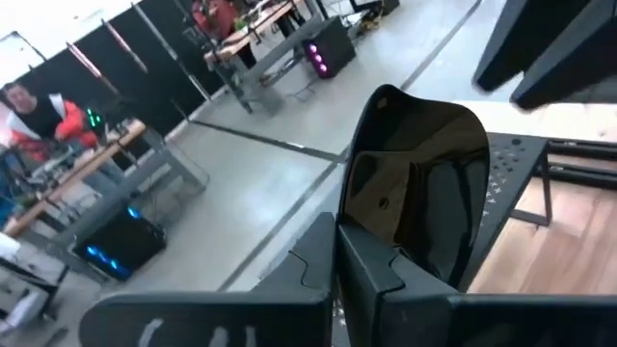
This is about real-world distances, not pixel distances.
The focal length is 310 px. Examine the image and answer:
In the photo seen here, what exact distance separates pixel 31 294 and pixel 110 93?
242.8 cm

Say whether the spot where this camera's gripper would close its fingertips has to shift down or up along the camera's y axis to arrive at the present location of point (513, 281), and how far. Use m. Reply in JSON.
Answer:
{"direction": "down", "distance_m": 0.119}

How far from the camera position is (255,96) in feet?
11.30

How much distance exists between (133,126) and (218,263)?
4.591 ft

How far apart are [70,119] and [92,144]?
294 millimetres

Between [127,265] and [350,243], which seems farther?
[127,265]

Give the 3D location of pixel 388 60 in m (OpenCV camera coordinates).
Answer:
(0.783, -1.169, 3.137)

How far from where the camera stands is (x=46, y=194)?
93.08 inches

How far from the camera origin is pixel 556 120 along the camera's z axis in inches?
20.97

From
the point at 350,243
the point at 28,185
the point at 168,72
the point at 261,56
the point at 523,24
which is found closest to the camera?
the point at 350,243

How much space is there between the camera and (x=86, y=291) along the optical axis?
270.7 cm

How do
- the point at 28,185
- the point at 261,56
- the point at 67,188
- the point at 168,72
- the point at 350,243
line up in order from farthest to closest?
1. the point at 168,72
2. the point at 261,56
3. the point at 28,185
4. the point at 67,188
5. the point at 350,243

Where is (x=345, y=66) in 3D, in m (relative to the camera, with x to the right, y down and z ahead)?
(0.400, -1.238, 3.533)

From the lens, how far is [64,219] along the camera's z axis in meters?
2.77

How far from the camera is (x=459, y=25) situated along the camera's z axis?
9.632ft

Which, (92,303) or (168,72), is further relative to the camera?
(168,72)

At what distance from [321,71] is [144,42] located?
253.5 cm

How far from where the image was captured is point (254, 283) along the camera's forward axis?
1.83 meters

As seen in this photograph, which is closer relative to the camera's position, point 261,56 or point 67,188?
point 67,188

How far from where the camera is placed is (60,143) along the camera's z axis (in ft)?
9.04

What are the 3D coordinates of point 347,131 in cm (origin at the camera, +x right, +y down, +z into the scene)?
(30.2, -36.2, 253.6)

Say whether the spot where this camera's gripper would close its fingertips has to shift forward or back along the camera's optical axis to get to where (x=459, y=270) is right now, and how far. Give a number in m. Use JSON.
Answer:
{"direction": "forward", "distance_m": 0.030}

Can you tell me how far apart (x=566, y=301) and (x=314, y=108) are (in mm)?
3196

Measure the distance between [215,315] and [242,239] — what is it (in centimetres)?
225.6

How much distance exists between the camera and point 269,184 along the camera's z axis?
254.1cm

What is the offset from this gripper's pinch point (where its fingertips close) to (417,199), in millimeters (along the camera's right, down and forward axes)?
(36, -9, 25)

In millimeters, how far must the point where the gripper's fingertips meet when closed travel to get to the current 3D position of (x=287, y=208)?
2108
